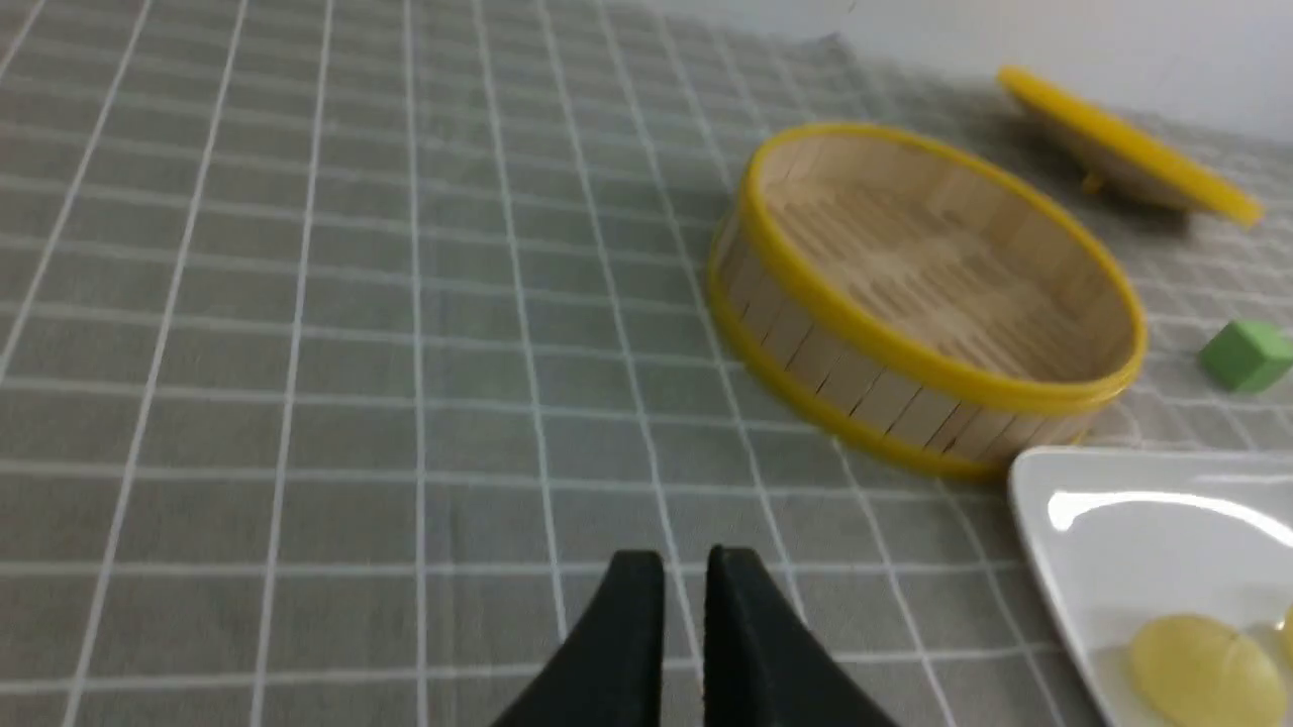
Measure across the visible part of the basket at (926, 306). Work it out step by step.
Actual span ≈ 20.1 cm
Edges: (729, 213), (1116, 396)
Span in the image = √((1116 - 729)² + (396 - 213)²) = 428 px
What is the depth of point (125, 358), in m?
0.35
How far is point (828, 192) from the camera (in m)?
0.56
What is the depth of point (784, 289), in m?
0.42
